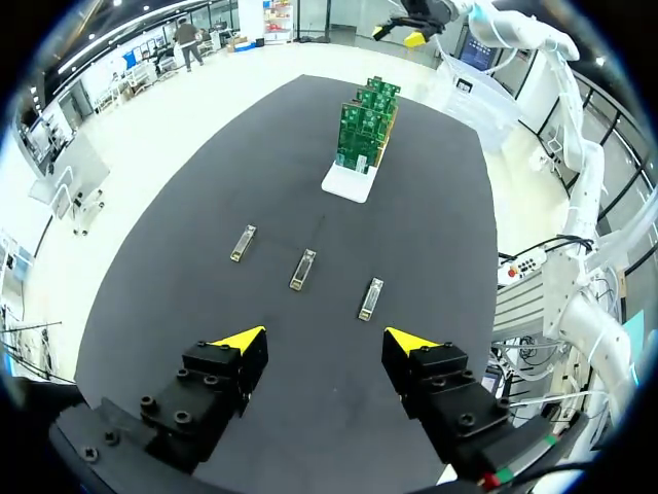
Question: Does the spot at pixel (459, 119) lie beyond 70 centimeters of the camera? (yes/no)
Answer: yes

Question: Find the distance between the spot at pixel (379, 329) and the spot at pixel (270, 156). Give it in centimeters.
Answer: 36.5 centimeters

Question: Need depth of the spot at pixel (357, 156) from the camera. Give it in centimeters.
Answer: 31.1 centimeters

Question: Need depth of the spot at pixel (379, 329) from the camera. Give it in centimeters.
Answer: 26.6 centimeters

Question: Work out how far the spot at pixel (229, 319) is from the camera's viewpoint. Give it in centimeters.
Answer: 25.3 centimeters

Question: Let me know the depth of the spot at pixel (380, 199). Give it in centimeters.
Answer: 36.3 centimeters

